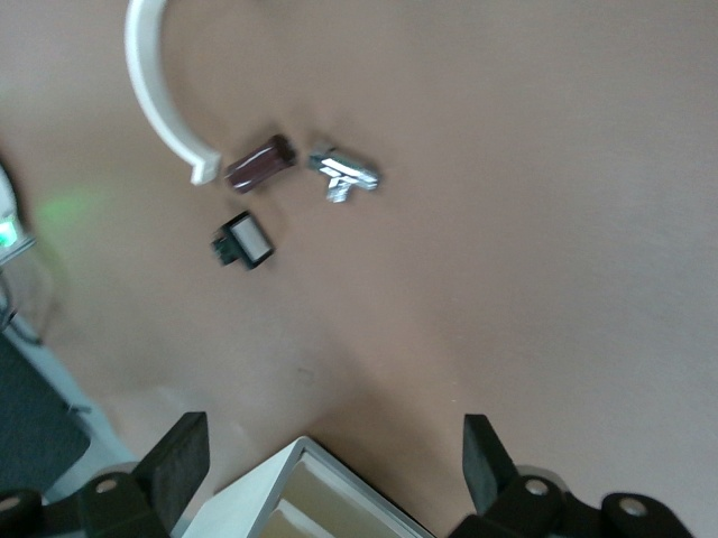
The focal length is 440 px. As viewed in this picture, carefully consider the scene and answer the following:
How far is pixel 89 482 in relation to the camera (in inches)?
4.12

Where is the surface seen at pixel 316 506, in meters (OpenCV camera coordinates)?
(-0.058, 0.296, 0.550)

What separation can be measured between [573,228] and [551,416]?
0.651 ft

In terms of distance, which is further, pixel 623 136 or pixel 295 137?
pixel 295 137

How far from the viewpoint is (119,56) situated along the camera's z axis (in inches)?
15.23

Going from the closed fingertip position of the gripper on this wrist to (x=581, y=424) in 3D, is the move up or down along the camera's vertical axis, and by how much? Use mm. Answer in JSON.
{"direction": "down", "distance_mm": 80}

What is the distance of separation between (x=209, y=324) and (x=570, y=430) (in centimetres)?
41.6

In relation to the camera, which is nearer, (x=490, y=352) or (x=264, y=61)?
(x=264, y=61)

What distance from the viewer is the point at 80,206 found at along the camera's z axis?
0.510 m

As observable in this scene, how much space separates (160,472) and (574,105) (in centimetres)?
30.2

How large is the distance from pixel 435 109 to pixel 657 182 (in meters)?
0.157

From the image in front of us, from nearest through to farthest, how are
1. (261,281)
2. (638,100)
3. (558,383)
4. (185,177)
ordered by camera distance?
(638,100), (558,383), (185,177), (261,281)

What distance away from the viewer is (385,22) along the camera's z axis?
0.297 metres

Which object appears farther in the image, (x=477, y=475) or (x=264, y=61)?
(x=264, y=61)

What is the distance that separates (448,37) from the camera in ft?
0.945

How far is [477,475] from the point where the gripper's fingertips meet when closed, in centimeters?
5.5

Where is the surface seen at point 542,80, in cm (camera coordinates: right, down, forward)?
(11.7, -12.6, 28.1)

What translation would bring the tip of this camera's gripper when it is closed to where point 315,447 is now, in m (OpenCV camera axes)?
(-0.051, 0.166, 0.403)

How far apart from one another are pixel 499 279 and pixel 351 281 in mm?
138

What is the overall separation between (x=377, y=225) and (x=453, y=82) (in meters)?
0.131

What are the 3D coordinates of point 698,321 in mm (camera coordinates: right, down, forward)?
(251, 35, 323)

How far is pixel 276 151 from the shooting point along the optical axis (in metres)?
0.352

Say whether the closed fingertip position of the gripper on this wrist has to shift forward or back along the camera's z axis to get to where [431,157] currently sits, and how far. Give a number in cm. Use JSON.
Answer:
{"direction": "forward", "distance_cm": 16.8}

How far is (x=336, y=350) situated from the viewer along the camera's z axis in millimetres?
477

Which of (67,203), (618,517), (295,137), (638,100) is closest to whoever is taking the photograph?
(618,517)

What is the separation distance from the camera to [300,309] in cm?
46.5

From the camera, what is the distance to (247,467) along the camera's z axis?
67.8 cm
